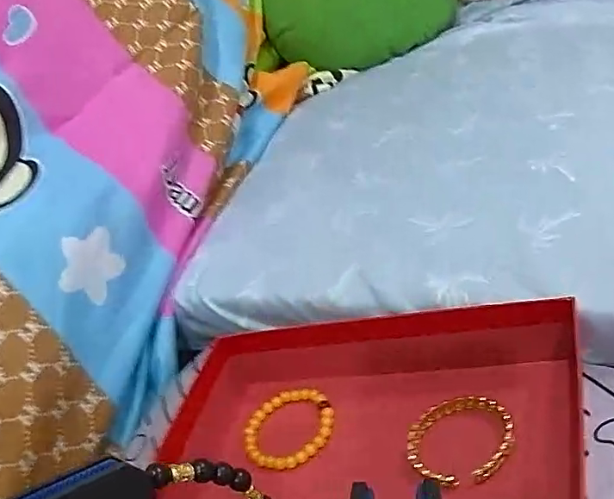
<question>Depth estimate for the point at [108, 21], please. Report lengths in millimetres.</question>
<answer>It's 523 millimetres away.</answer>
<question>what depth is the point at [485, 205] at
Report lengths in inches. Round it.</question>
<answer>Maybe 15 inches.</answer>
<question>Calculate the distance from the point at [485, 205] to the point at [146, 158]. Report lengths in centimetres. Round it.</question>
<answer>approx 31 centimetres</answer>
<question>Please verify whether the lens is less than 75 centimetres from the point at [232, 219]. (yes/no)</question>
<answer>Yes</answer>
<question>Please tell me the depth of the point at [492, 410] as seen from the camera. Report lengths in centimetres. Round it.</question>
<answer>27 centimetres or so.</answer>
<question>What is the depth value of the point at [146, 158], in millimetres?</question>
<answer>That's 497 millimetres.</answer>
